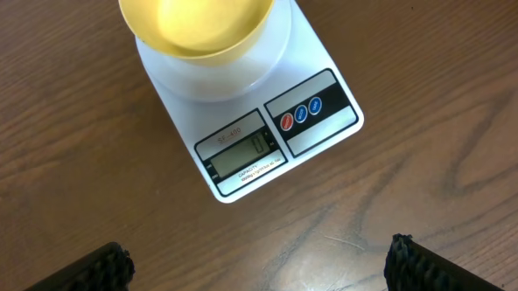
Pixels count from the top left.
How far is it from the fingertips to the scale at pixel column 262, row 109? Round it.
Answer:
18 centimeters
